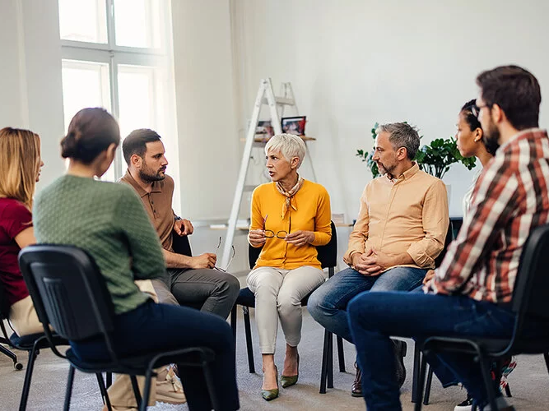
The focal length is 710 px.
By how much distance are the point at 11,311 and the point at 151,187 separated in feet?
3.17

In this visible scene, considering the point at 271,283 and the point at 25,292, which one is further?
the point at 271,283

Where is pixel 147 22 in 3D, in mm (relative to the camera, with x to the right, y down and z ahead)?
(-1022, -1476, 5746)

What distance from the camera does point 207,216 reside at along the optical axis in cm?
590

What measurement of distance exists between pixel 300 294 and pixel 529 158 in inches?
60.8

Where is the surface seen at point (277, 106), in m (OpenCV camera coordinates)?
(0.03, -0.82, 5.93)

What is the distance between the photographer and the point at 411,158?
3238 millimetres

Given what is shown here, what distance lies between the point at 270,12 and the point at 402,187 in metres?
3.35

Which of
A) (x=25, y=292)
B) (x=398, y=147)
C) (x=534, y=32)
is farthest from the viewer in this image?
(x=534, y=32)

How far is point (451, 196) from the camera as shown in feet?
16.5

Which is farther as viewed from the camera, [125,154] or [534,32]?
[534,32]

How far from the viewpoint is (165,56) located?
581 cm

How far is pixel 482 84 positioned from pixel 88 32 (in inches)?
159

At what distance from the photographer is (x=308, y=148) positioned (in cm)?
594

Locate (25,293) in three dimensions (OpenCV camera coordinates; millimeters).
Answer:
(-882, 311, 2523)

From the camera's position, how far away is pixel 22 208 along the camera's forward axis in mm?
2519

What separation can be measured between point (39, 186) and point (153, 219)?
2.09 meters

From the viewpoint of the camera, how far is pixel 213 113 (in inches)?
236

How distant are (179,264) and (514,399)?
1.55 meters

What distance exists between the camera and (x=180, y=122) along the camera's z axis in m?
5.77

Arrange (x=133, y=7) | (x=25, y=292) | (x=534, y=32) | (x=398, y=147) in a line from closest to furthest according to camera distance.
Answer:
(x=25, y=292) < (x=398, y=147) < (x=534, y=32) < (x=133, y=7)

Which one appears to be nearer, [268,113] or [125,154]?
[125,154]

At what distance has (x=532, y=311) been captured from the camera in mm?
1931
